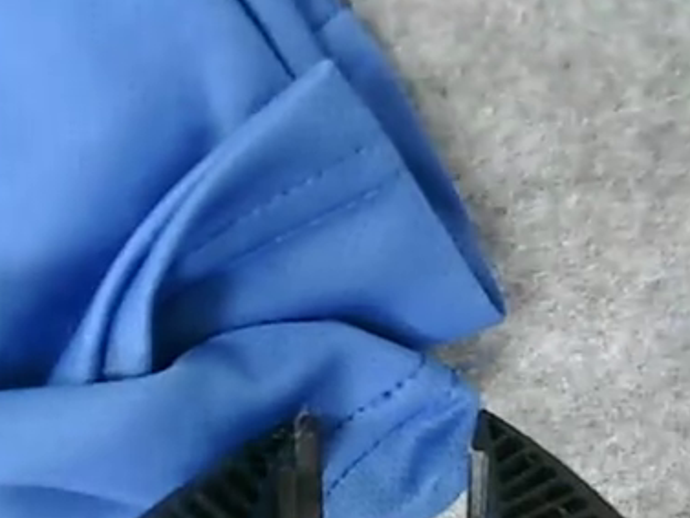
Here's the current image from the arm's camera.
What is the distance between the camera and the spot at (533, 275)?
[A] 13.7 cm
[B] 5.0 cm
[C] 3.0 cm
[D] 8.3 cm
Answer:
[A]
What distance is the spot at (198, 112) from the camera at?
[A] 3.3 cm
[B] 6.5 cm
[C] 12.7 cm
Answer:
[C]
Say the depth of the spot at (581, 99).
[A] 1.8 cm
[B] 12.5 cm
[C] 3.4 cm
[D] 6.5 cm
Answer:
[B]
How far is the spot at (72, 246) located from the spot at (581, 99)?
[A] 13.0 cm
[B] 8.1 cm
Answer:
[B]
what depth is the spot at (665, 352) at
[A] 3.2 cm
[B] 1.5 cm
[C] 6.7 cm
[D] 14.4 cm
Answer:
[D]
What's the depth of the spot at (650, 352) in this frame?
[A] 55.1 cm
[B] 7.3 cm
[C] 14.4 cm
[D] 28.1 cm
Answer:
[C]
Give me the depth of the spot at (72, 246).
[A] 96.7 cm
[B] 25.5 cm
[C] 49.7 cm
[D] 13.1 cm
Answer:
[D]
